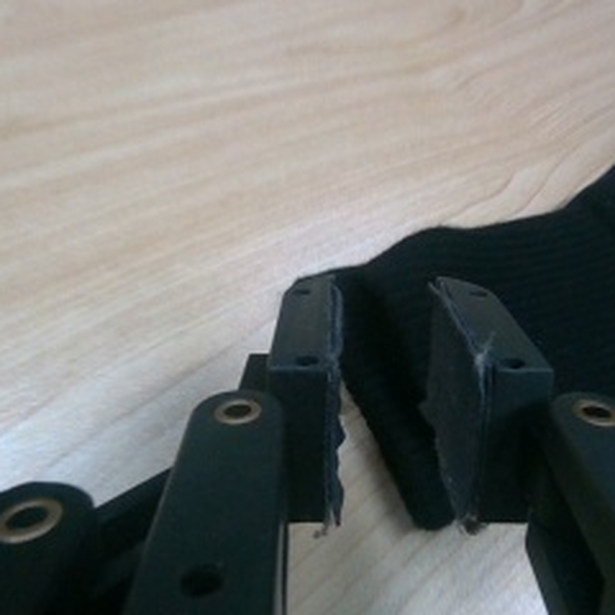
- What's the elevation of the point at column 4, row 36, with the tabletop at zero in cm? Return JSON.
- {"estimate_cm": 0.0}
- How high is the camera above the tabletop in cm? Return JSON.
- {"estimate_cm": 12.8}
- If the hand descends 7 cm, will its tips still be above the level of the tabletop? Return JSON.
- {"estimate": false}
